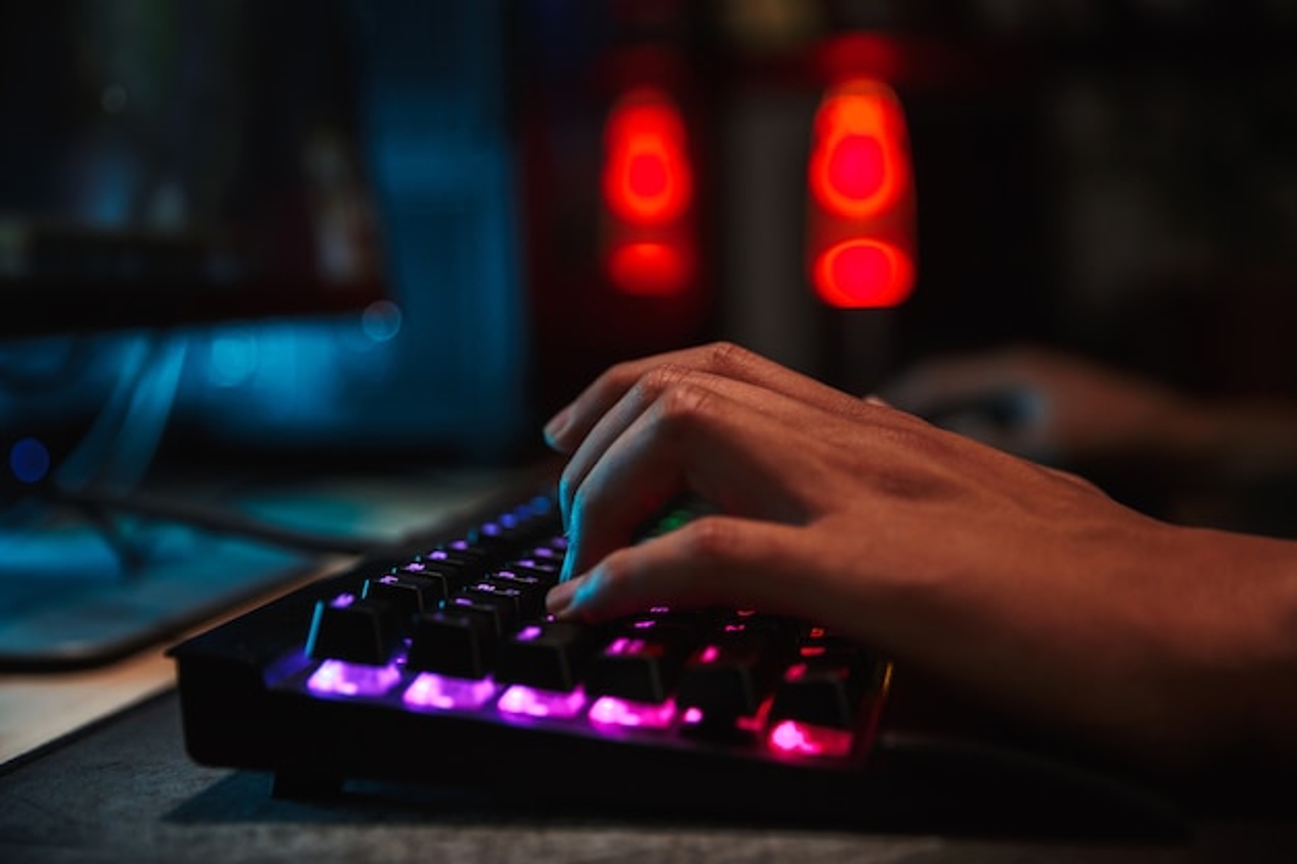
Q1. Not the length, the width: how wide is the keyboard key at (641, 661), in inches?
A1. Around 0.6 inches.

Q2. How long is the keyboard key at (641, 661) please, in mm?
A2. Around 22 millimetres.

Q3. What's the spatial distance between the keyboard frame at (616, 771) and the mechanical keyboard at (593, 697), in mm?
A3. Around 16 millimetres.

